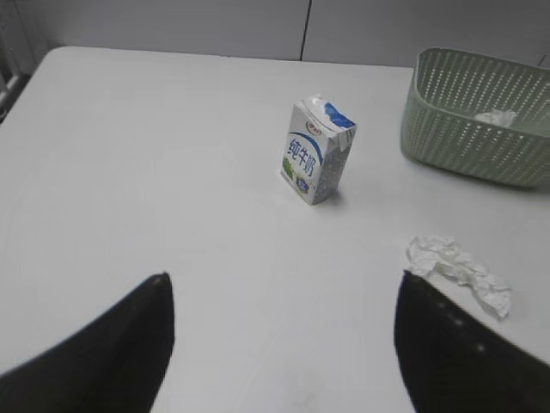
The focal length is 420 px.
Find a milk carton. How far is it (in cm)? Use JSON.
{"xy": [321, 133], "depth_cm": 41.0}
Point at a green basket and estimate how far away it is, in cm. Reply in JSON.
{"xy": [457, 85], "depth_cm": 59.9}
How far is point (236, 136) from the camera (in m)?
0.54
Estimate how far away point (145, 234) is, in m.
0.43
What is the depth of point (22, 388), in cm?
6.7
